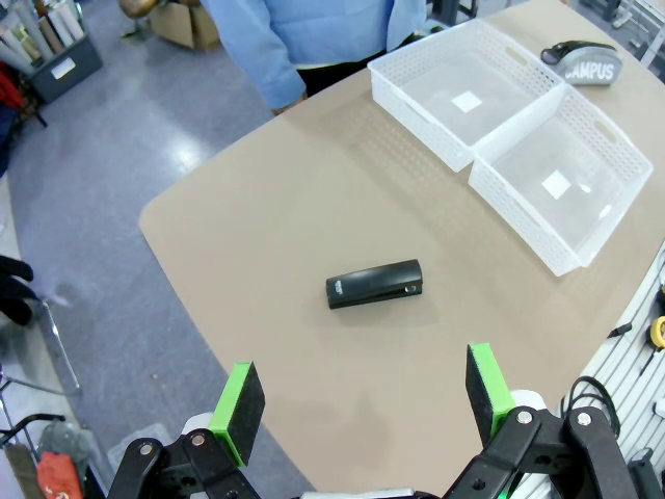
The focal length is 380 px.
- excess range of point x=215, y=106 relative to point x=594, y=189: 1311 mm
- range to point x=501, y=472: 70 mm
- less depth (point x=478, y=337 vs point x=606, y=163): point x=478, y=337
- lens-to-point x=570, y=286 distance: 470 mm
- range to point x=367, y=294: 436 mm
